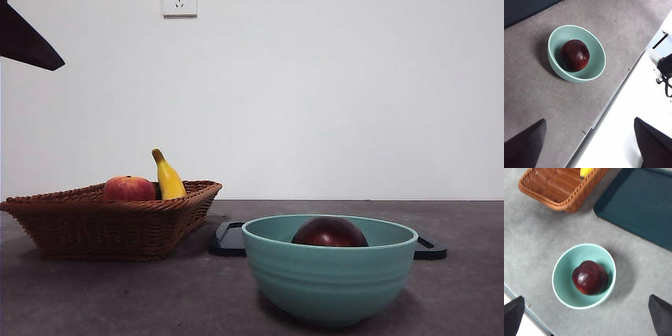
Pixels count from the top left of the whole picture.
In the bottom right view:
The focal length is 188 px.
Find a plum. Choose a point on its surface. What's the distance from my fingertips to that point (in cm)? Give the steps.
Where the fingertips would meet: pixel (588, 301), depth ~ 12.3 cm
Plum: pixel (588, 277), depth ~ 31.9 cm
Forward = object depth - fingertip depth = 31.9 - 12.3 = 19.6 cm
Right of the fingertips ~ 0.2 cm
Down from the fingertips ~ 0.7 cm
Total distance = sqrt(forward**2 + right**2 + down**2) = sqrt(19.6**2 + 0.2**2 + 0.7**2) = 19.6 cm
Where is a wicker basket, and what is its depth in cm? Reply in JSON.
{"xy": [554, 185], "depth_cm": 51.7}
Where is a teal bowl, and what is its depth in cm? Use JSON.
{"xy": [560, 282], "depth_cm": 36.9}
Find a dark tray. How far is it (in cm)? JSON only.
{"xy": [658, 206], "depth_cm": 38.7}
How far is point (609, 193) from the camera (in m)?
0.45
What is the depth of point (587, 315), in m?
0.35
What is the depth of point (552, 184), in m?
0.52
